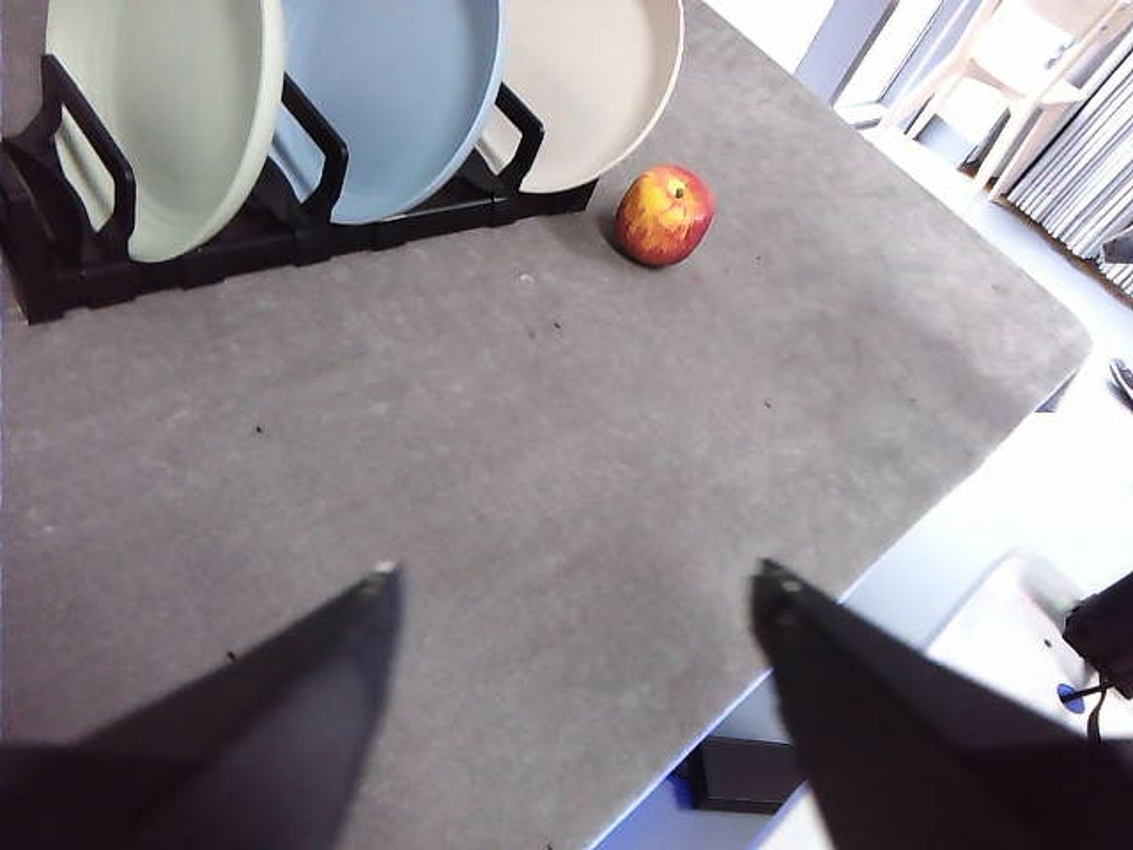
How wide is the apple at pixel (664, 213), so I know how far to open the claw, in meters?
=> About 0.068 meters
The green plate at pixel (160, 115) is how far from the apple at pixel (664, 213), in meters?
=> About 0.328 meters
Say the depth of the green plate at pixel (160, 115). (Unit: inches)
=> About 17.3 inches
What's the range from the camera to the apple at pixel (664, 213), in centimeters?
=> About 59.1 centimeters
